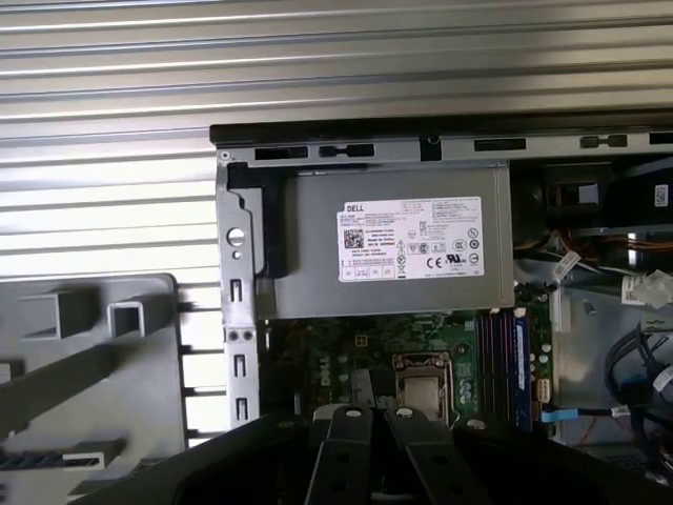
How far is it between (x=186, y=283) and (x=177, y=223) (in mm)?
55

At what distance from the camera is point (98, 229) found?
0.378 m

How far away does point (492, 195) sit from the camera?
0.732ft

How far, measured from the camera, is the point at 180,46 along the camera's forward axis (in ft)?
1.224

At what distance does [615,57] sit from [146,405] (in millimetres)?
529

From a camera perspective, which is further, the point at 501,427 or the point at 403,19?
the point at 403,19

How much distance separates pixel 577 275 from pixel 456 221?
0.202 metres

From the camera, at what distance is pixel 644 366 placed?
1.246ft

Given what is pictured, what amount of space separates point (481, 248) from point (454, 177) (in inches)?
1.61

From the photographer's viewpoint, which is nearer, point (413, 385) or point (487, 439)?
point (487, 439)

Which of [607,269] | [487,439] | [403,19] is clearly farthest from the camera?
[403,19]

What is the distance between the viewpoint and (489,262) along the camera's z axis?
22.3 centimetres

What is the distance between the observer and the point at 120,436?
0.377 m

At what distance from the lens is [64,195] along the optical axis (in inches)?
14.87

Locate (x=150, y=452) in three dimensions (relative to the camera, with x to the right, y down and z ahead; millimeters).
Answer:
(-171, 180, 378)

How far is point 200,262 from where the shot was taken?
1.241ft

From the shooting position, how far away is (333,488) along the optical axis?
7.8cm

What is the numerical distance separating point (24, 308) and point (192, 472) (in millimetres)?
386

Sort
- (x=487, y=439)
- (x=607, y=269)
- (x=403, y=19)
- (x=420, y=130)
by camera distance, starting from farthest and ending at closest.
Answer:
(x=403, y=19)
(x=607, y=269)
(x=420, y=130)
(x=487, y=439)

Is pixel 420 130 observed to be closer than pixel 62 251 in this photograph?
Yes

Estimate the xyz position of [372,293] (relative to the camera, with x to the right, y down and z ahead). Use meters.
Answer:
(0.019, 0.019, 0.224)

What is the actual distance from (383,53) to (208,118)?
16.8 centimetres

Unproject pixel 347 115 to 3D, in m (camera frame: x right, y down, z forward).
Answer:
(0.009, -0.127, 0.373)
